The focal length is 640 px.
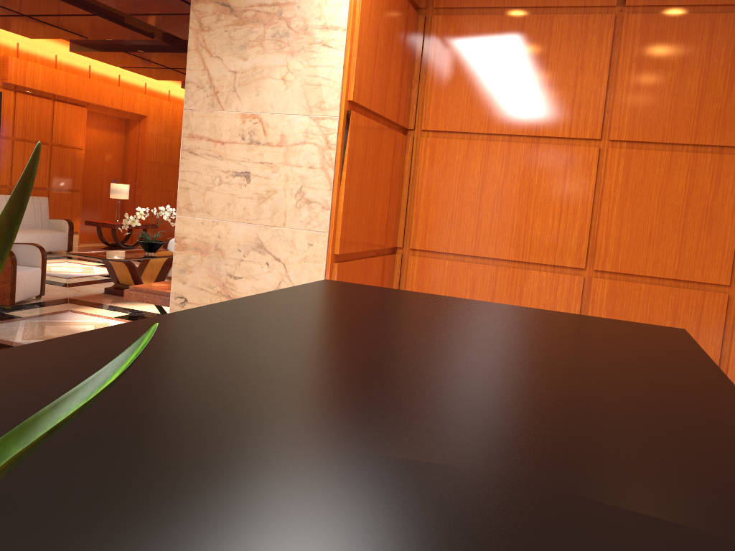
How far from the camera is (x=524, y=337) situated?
48.3 inches

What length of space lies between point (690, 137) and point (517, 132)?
3.27 ft

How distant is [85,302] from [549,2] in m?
5.57

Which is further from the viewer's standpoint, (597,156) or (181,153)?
(597,156)

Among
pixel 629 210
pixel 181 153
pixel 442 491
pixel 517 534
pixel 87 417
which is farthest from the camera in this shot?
pixel 629 210

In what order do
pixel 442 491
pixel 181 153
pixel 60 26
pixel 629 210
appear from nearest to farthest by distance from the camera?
pixel 442 491, pixel 181 153, pixel 629 210, pixel 60 26

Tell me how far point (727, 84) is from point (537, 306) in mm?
1688

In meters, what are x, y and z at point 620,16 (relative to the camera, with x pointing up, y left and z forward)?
(1.41, -1.53, 3.84)

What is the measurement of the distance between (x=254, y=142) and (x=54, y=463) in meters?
3.02

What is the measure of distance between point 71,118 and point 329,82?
1004cm

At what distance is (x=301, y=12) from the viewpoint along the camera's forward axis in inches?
130

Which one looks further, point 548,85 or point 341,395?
point 548,85

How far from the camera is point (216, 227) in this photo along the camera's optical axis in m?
3.52

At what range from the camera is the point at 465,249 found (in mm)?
4193

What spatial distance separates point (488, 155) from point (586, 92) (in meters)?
0.69

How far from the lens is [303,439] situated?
61cm

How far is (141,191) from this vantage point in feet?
44.5

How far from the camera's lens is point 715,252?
371cm

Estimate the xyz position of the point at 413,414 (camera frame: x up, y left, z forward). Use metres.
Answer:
(-0.18, -0.05, 0.71)

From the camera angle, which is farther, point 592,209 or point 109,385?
point 592,209

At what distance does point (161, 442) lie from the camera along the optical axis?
573 mm

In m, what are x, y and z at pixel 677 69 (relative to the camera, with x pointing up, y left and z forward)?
(1.06, -1.82, 3.73)

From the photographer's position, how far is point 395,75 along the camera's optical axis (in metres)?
3.90
